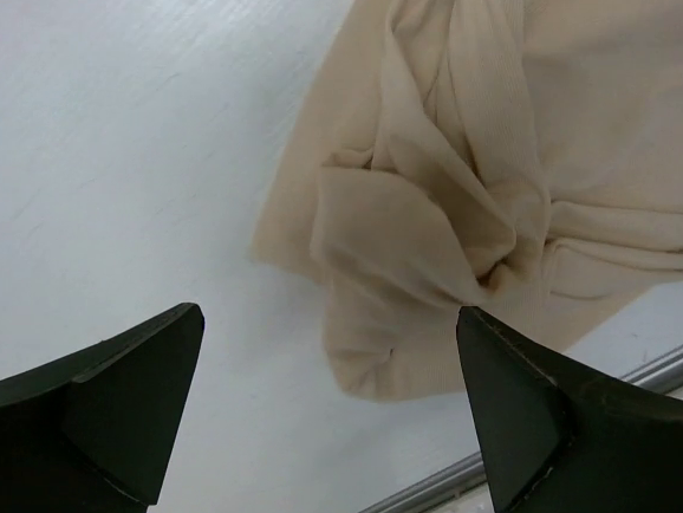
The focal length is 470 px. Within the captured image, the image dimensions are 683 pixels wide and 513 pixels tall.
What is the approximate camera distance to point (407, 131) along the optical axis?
191mm

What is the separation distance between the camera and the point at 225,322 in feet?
0.879

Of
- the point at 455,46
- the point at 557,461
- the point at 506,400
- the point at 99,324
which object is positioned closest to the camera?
the point at 557,461

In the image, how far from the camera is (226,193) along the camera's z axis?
0.762 ft

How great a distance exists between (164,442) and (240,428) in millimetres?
197

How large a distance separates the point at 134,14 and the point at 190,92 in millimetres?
37

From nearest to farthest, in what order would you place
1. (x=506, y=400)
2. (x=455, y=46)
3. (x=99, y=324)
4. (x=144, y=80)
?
(x=506, y=400)
(x=455, y=46)
(x=144, y=80)
(x=99, y=324)

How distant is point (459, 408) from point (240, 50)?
9.44 inches

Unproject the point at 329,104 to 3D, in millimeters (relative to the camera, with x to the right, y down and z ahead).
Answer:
(-5, -67, 205)

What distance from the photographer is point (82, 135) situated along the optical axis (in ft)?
0.725

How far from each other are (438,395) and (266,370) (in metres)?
0.108

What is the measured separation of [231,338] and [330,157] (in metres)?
0.126

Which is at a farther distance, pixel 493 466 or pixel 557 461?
pixel 493 466

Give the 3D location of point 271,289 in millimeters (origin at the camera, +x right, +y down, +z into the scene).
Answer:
(-39, 18, 256)

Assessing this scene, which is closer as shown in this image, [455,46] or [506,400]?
[506,400]

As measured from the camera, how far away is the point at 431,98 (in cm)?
19.1

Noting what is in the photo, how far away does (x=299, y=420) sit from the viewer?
302 millimetres

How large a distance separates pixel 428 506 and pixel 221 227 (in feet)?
0.847

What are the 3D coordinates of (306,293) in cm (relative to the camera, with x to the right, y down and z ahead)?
(-1.9, 2.1, 25.6)

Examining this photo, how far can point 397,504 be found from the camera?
0.340 metres

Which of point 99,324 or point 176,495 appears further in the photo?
point 176,495

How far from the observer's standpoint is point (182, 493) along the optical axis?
1.119ft

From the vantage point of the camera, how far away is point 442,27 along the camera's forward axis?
0.186m
